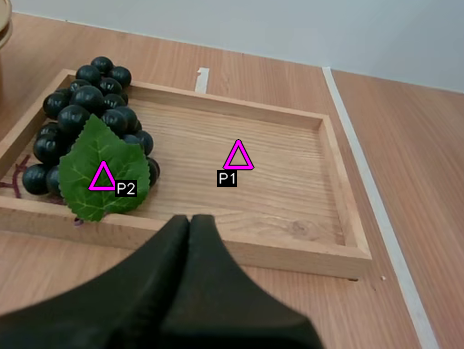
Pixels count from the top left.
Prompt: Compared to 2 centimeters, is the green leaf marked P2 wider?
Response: yes

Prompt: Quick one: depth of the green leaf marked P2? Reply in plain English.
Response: I'd estimate 21.3 centimeters.

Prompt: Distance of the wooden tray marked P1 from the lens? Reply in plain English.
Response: The wooden tray marked P1 sits about 30.8 centimeters away.

